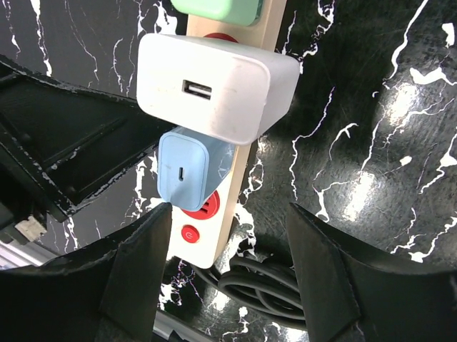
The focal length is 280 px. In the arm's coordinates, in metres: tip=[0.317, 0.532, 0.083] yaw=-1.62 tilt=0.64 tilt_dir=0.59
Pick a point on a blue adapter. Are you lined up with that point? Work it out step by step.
Blue adapter: at (196, 160)
Going straight down, the gripper lands at: (265, 170)
Gap right in the picture: about -0.011 m
Gap up in the picture: about 0.029 m
Picture right, in the arm's axes = (cos(yaw), sin(yaw)) = (cos(-1.62), sin(-1.62)) = (-0.049, -0.999)
Picture up, in the arm's axes = (-sin(yaw), cos(yaw)) = (0.999, -0.049)
Move = gap right * picture right + gap up * picture up = -0.011 * (-0.049, -0.999) + 0.029 * (0.999, -0.049) = (0.030, 0.010) m
Goal = tip + move = (0.317, 0.532) + (0.030, 0.010) = (0.347, 0.542) m
Length of the move = sqrt(0.030^2 + 0.010^2) = 0.032 m
Lined up (within 0.02 m)? 0.032 >= 0.02, so no
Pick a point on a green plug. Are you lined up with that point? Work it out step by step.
Green plug: at (238, 12)
Going straight down, the gripper lands at: (265, 170)
Gap right in the picture: about 0.004 m
Gap up in the picture: about 0.092 m
Picture right, in the arm's axes = (cos(yaw), sin(yaw)) = (cos(-1.62), sin(-1.62)) = (-0.049, -0.999)
Picture up, in the arm's axes = (-sin(yaw), cos(yaw)) = (0.999, -0.049)
Move = gap right * picture right + gap up * picture up = 0.004 * (-0.049, -0.999) + 0.092 * (0.999, -0.049) = (0.092, -0.009) m
Goal = tip + move = (0.317, 0.532) + (0.092, -0.009) = (0.409, 0.523) m
Length of the move = sqrt(0.092^2 + (-0.009)^2) = 0.092 m
Lined up (within 0.02 m)? 0.092 >= 0.02, so no
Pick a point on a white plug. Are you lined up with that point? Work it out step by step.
White plug: at (226, 90)
Going straight down, the gripper lands at: (265, 170)
Gap right in the picture: about 0.012 m (as if seen from straight overhead; perspective puts the point's pixel left of the landing spot)
Gap up in the picture: about 0.064 m
Picture right, in the arm's axes = (cos(yaw), sin(yaw)) = (cos(-1.62), sin(-1.62)) = (-0.049, -0.999)
Picture up, in the arm's axes = (-sin(yaw), cos(yaw)) = (0.999, -0.049)
Move = gap right * picture right + gap up * picture up = 0.012 * (-0.049, -0.999) + 0.064 * (0.999, -0.049) = (0.063, -0.015) m
Goal = tip + move = (0.317, 0.532) + (0.063, -0.015) = (0.380, 0.517) m
Length of the move = sqrt(0.063^2 + (-0.015)^2) = 0.065 m
Lined up (within 0.02 m)? 0.065 >= 0.02, so no
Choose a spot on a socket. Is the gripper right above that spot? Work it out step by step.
Socket: at (201, 253)
Going straight down, the gripper lands at: (265, 170)
Gap right in the picture: about -0.044 m
Gap up in the picture: about -0.068 m
Picture right, in the arm's axes = (cos(yaw), sin(yaw)) = (cos(-1.62), sin(-1.62)) = (-0.049, -0.999)
Picture up, in the arm's axes = (-sin(yaw), cos(yaw)) = (0.999, -0.049)
Move = gap right * picture right + gap up * picture up = -0.044 * (-0.049, -0.999) + (-0.068) * (0.999, -0.049) = (-0.066, 0.047) m
Goal = tip + move = (0.317, 0.532) + (-0.066, 0.047) = (0.251, 0.579) m
Length of the move = sqrt((-0.066)^2 + 0.047^2) = 0.081 m
Lined up (within 0.02 m)? 0.081 >= 0.02, so no
